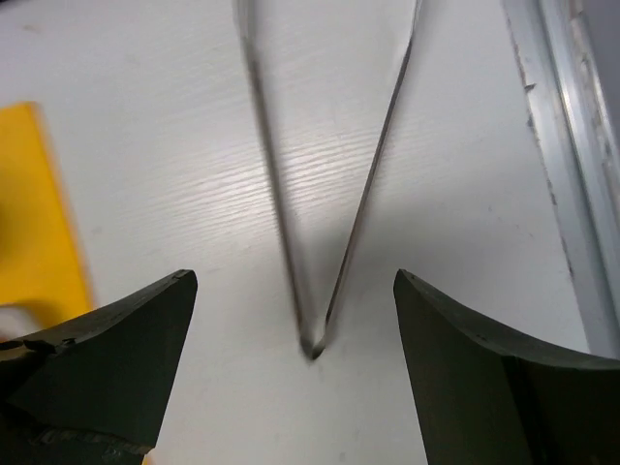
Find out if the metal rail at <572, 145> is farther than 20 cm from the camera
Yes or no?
Yes.
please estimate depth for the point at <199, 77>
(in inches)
Approx. 11.4 in.
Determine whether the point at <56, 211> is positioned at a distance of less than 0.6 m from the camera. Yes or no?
Yes.
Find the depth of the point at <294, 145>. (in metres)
Approx. 0.284 m.
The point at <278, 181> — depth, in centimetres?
Approx. 28.8 cm.
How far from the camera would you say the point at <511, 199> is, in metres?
Approx. 0.270 m.
